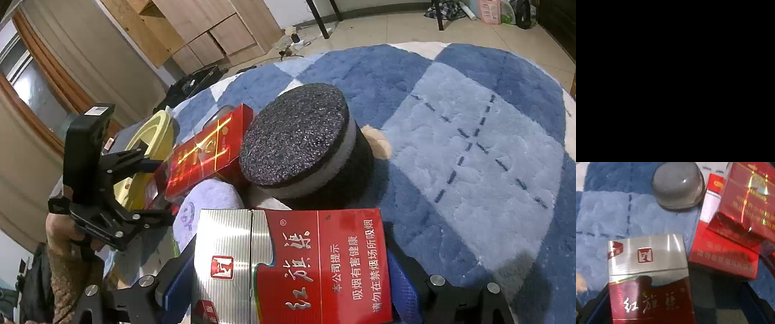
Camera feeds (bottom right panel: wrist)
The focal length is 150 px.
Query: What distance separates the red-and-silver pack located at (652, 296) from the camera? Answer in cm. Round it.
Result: ~8 centimetres
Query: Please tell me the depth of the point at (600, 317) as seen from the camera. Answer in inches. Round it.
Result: ~3 inches
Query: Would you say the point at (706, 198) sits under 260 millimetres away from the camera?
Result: yes
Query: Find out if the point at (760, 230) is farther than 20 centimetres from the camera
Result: no
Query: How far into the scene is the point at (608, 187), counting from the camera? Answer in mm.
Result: ~151 millimetres
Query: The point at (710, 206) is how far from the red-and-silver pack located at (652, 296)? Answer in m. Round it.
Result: ~0.08 metres
